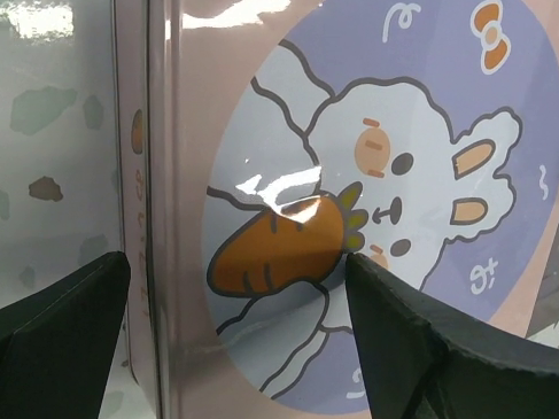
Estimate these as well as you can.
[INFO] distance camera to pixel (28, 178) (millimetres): 144
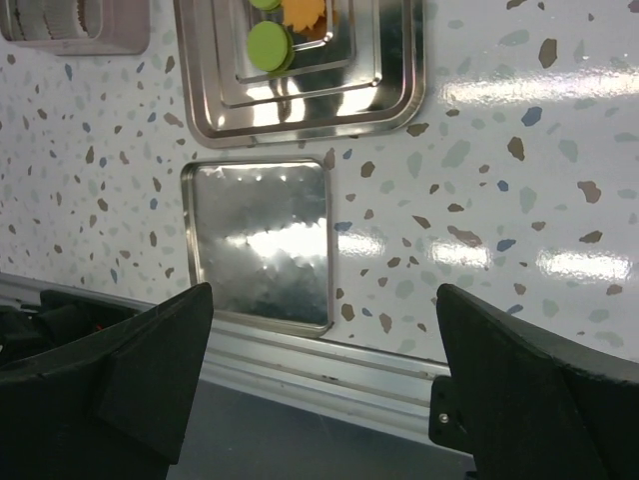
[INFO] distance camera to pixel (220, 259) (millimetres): 462
